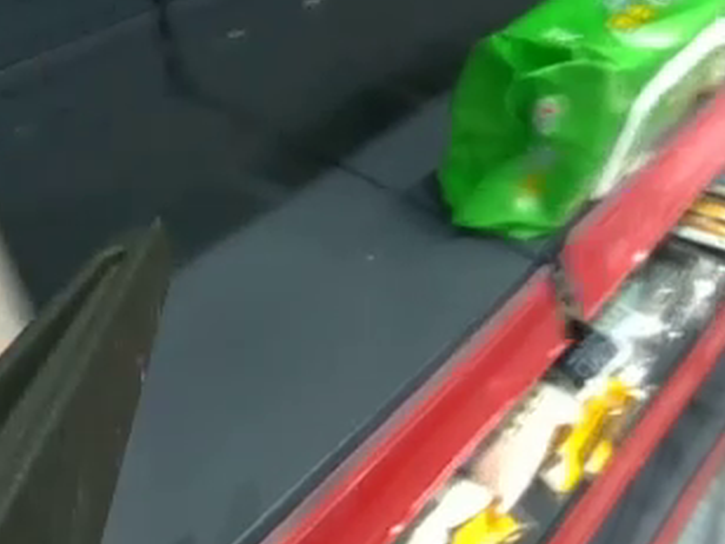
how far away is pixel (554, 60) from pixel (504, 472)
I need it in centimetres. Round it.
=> About 48 cm
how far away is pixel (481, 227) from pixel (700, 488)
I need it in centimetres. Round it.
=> About 104 cm
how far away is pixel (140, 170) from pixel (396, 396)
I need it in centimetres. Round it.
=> About 23 cm
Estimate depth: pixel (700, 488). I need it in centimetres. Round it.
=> About 123 cm
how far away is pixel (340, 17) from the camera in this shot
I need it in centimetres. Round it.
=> About 62 cm
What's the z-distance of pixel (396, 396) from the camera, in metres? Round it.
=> About 0.32 m
